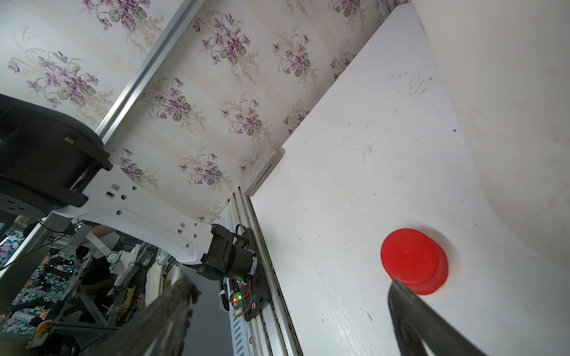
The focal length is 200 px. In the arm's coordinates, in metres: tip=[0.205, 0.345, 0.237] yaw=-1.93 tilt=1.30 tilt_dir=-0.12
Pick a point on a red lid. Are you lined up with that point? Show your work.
Red lid: at (414, 258)
Spot straight below the gripper: (424, 341)
Offset right in the image ≈ 0.027 m (measured in the arm's xy plane; from this camera angle, the point appears left of the landing spot)
Offset up in the image ≈ 0.070 m
Image right, in the arm's axes = (cos(yaw), sin(yaw)) = (cos(-1.93), sin(-1.93)) = (-0.352, -0.936)
Image up, in the arm's axes = (-sin(yaw), cos(yaw)) = (0.936, -0.352)
Move = offset right * image right + offset up * image up = 0.027 * (-0.352, -0.936) + 0.070 * (0.936, -0.352) = (0.056, -0.050) m
Target = tip + move = (0.205, 0.345) + (0.056, -0.050) = (0.261, 0.295) m
Length of the move = sqrt(0.056^2 + (-0.050)^2) = 0.075 m
Lined up (within 0.02 m)? 0.075 >= 0.02, so no
